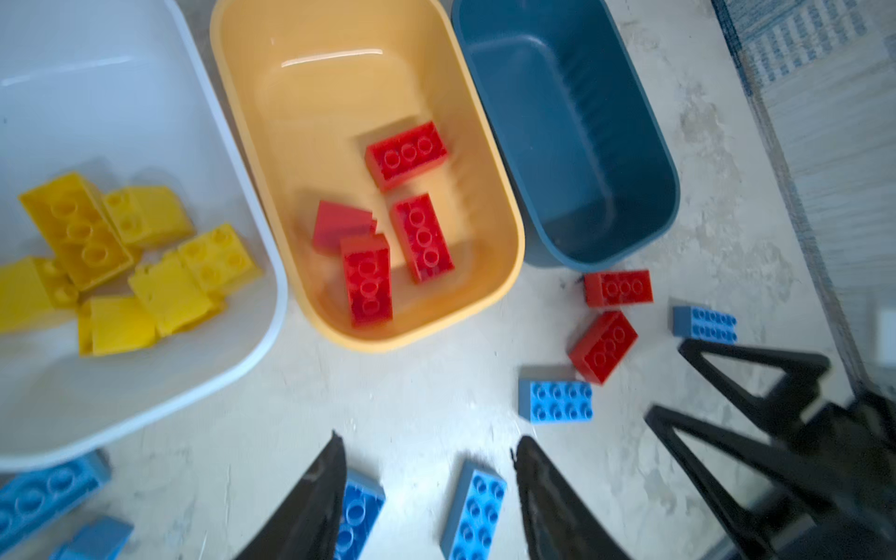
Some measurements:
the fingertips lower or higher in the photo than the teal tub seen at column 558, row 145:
Lower.
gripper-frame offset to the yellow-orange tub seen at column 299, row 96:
4.2 inches to the left, 3.6 inches up, 8.7 inches forward.
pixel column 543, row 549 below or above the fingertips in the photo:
Below.
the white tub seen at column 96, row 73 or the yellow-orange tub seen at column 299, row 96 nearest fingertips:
The yellow-orange tub.
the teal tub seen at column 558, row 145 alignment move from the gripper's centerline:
5.0 inches to the right, 2.0 inches up.
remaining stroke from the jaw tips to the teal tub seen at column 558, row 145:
11.0 inches.
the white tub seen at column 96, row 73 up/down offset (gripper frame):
4.2 inches up.
